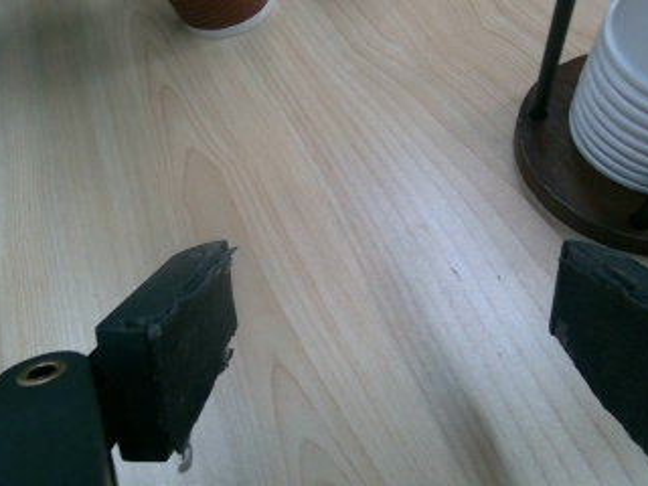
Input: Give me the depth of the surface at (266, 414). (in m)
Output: 0.166 metres
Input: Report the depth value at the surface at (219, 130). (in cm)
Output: 24.3 centimetres
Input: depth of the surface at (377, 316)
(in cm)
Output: 17.5 centimetres
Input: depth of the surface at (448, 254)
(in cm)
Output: 18.2 centimetres
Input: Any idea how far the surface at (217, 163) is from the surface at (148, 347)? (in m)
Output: 0.178 metres
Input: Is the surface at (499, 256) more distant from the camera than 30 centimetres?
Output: no
